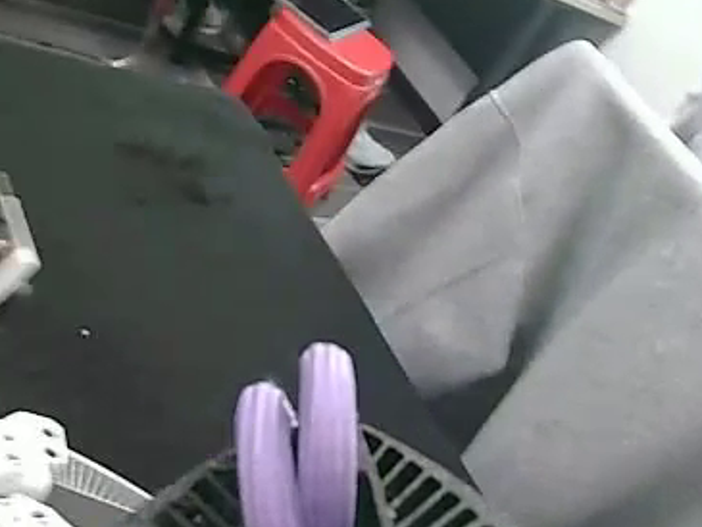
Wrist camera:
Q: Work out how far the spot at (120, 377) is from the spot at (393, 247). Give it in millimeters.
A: 373
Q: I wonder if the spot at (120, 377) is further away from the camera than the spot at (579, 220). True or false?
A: false
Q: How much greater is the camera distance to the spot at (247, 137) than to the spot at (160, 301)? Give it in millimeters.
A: 209
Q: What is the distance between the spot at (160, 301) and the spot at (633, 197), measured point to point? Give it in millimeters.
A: 387
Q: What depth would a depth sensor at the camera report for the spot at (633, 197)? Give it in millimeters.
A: 709
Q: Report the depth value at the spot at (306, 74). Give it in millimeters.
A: 1756
